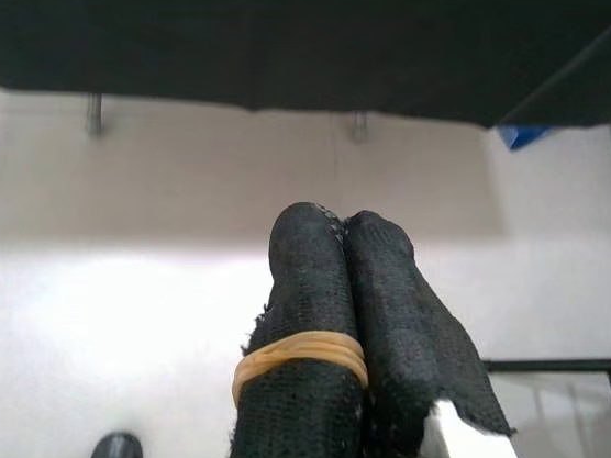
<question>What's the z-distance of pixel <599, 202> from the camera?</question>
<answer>90.5 cm</answer>
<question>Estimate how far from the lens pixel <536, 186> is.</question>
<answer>88.8 cm</answer>
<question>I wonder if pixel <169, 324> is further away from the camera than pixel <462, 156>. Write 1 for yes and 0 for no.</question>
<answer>0</answer>
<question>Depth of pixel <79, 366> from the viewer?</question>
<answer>62.5 cm</answer>
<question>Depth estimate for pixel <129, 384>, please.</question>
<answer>63.2 cm</answer>
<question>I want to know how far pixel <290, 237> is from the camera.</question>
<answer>8.0 cm</answer>
